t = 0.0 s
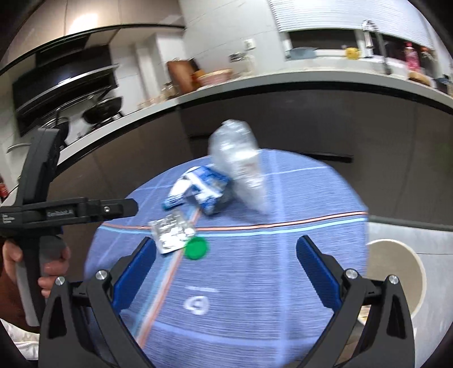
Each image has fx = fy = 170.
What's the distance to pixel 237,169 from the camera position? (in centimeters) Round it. About 26 cm.
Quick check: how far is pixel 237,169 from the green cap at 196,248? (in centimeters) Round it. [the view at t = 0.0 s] It's about 13 cm.
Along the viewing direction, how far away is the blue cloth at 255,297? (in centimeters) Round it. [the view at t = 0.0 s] The camera is 16 cm from the blue cloth at 255,297.
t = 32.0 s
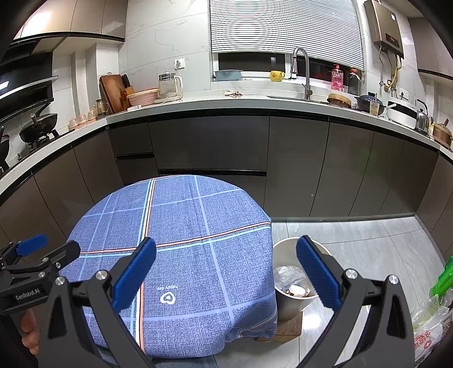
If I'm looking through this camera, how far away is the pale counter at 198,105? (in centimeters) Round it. Looks like 81 cm.
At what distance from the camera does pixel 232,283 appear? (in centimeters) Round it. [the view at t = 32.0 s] 27 cm from the camera.
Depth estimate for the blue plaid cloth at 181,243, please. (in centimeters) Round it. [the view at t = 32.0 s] Its depth is about 35 cm.
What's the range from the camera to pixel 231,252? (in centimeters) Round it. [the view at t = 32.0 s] 33 cm.
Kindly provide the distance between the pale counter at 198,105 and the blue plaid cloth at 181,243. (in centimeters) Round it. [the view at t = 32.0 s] They're about 72 cm apart.
